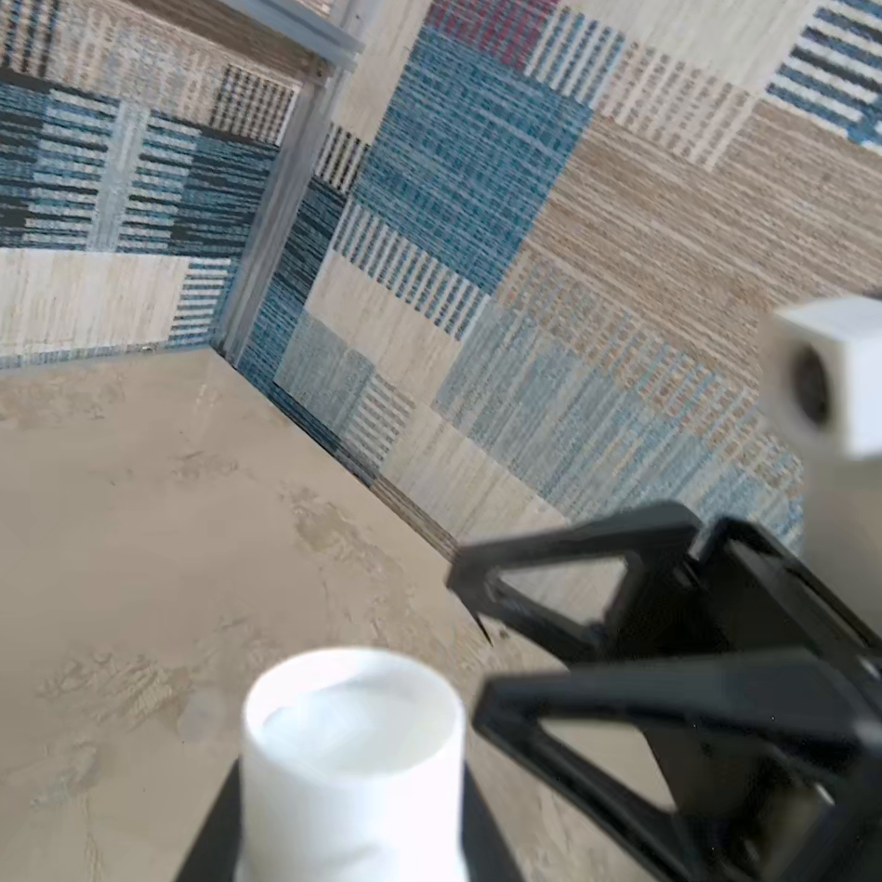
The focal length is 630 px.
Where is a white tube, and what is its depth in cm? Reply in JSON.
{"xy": [352, 869], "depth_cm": 5.8}
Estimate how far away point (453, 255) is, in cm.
70.3
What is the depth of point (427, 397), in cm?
75.6
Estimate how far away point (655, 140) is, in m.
0.57
